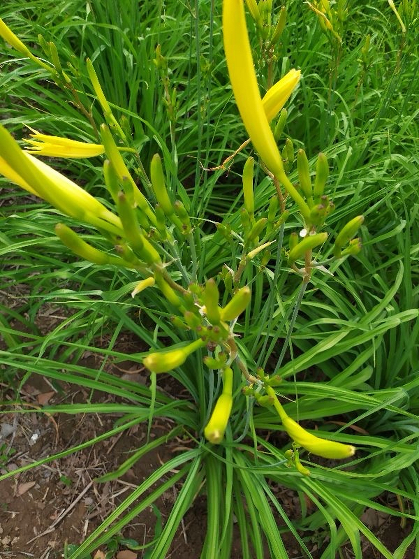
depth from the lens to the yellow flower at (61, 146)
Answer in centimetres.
Along the camera's viewing axis, the yellow flower at (61, 146) is 66.4 centimetres out.
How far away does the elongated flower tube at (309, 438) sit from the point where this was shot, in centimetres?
From the lens, the elongated flower tube at (309, 438) is about 56.6 centimetres away.
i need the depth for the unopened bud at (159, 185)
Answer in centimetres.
Looking through the camera, the unopened bud at (159, 185) is about 61.5 centimetres away.
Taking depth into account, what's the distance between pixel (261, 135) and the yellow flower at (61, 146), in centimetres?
A string stretched from pixel (261, 135) to the yellow flower at (61, 146) would measure 21.7 centimetres.
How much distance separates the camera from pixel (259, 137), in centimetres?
Pixel (259, 137) has a depth from the camera of 54.8 centimetres.
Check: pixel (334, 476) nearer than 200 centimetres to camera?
Yes
